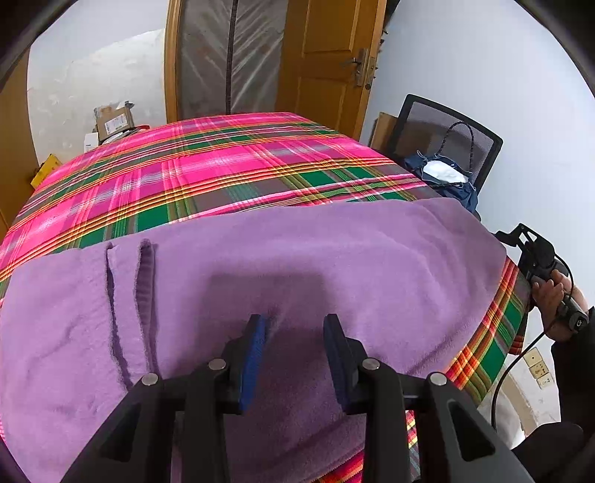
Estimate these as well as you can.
<question>What's the range from the camera to the purple garment at (298, 260)? Answer in a sentence.</question>
<answer>As far as I can tell, the purple garment at (298, 260) is 15.9 centimeters from the camera.</answer>
<question>Tell me the distance from the viewpoint to the point at (185, 351). Answer in a sentence.</question>
<answer>From where the picture was taken, the point at (185, 351) is about 10.7 centimeters away.</answer>
<question>I need the actual distance from the point at (309, 366) to the blue bag at (443, 175), not the on-screen one. Answer in a sentence.</question>
<answer>The Euclidean distance from the point at (309, 366) to the blue bag at (443, 175) measures 69.0 centimeters.</answer>
<question>Of the two, the blue bag at (443, 175) and the point at (308, 257), which one is farther back? Answer in a sentence.</question>
<answer>Depth comparison of the blue bag at (443, 175) and the point at (308, 257): the farther is the blue bag at (443, 175).</answer>
